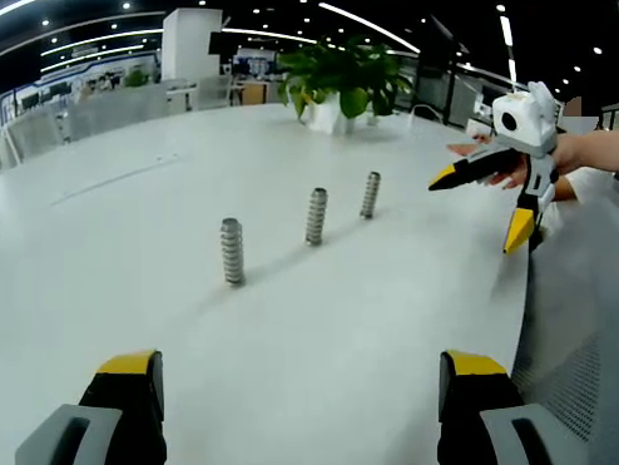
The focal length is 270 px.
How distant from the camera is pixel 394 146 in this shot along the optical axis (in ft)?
2.295

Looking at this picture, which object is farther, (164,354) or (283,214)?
(283,214)

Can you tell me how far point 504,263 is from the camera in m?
0.275

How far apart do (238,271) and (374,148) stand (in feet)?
1.776

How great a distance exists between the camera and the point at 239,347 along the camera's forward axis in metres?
0.161

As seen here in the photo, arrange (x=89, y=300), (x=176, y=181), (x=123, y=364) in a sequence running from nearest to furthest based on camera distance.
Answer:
(x=123, y=364)
(x=89, y=300)
(x=176, y=181)

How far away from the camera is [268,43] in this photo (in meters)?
4.977

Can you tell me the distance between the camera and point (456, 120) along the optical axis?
4889mm

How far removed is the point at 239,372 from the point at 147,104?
108.5 cm

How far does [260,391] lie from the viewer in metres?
0.137

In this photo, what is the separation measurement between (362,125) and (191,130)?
59.3cm

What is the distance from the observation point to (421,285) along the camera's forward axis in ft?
0.760

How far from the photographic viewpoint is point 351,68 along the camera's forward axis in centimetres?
56.2

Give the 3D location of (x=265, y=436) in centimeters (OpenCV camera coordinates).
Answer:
(-2.3, 11.2, 11.3)

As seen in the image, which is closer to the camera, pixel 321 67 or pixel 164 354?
pixel 164 354

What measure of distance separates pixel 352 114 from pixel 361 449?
66.4 cm

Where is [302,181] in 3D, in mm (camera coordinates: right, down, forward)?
(-10, -79, 403)

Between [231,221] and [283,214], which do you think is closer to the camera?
[231,221]

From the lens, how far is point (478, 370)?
0.076 m

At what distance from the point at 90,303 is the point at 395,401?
247 millimetres

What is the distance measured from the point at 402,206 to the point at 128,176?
46.1cm

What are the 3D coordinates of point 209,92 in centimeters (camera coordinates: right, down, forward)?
(-119.9, -174.9, 278.2)

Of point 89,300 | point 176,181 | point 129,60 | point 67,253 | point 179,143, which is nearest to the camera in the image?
point 89,300
